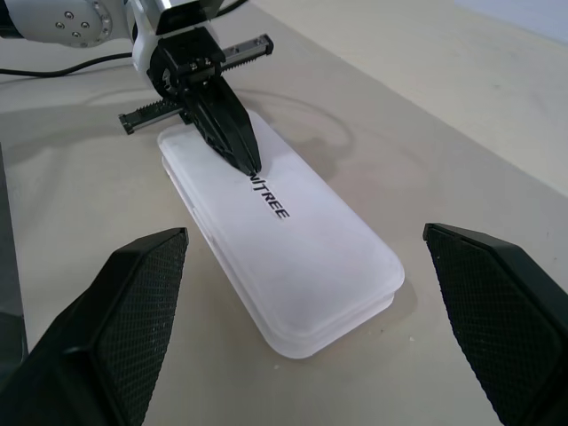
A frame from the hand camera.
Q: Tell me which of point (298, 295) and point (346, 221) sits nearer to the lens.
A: point (298, 295)
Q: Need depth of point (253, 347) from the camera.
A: around 198 millimetres
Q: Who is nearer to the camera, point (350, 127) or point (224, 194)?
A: point (224, 194)
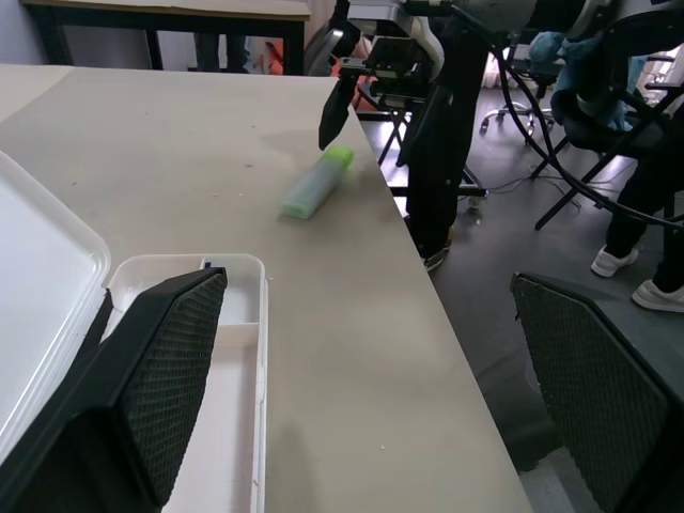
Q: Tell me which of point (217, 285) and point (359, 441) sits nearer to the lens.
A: point (217, 285)
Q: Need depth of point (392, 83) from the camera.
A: around 384 millimetres
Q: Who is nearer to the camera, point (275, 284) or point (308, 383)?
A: point (308, 383)
